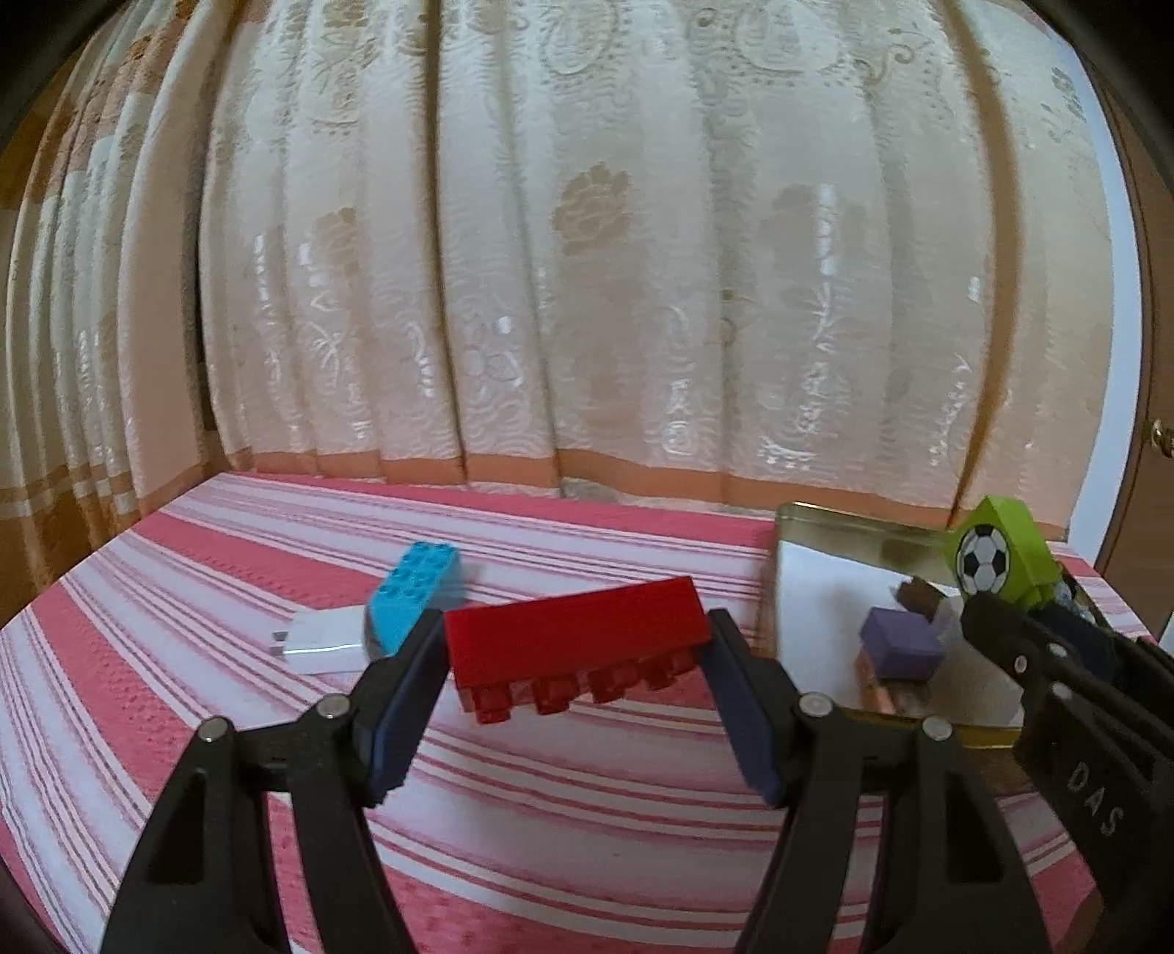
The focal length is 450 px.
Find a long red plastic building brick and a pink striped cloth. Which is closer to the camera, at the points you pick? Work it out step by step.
Long red plastic building brick: pixel (552, 650), depth ≈ 9.6 cm
Pink striped cloth: pixel (605, 829), depth ≈ 14.3 cm
Comparison: 9.6 < 14.3
Closer to the camera: long red plastic building brick
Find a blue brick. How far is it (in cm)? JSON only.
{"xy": [425, 577], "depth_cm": 23.1}
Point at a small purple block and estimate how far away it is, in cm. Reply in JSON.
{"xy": [902, 647], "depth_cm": 16.8}
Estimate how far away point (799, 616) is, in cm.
25.4
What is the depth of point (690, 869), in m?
0.123
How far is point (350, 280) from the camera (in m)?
0.366
